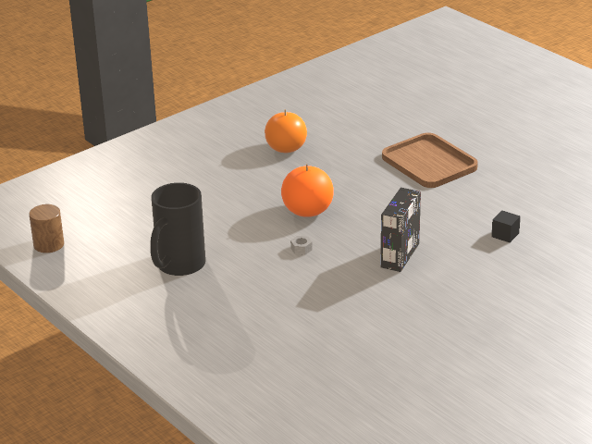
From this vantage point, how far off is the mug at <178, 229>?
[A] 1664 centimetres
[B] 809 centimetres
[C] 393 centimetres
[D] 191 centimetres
D
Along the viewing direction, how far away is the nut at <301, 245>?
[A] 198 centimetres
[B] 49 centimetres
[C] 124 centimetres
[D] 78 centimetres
A
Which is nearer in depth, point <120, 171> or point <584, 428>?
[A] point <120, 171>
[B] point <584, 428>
B
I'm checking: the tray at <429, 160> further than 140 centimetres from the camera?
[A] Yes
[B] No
A
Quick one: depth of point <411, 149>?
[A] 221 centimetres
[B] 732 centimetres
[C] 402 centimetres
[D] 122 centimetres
A
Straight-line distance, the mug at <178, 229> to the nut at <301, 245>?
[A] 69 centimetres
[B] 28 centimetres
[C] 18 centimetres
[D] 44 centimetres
C
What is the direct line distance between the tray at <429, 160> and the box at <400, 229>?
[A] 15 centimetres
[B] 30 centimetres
B
